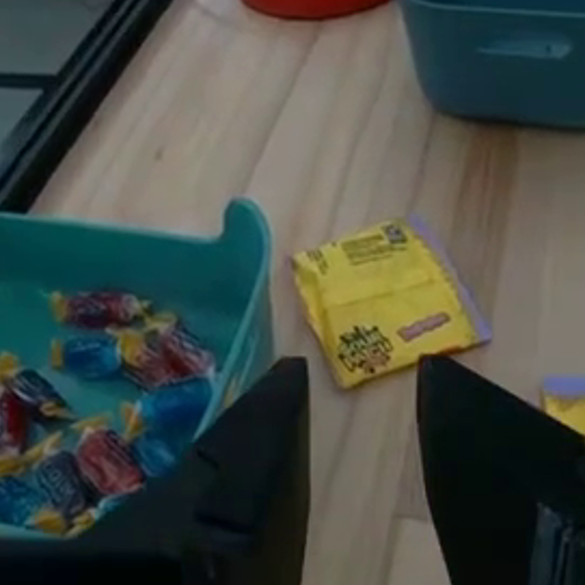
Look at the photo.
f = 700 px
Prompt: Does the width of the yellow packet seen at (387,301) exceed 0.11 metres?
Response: No.

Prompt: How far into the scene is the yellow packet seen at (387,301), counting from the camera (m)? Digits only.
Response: 0.319

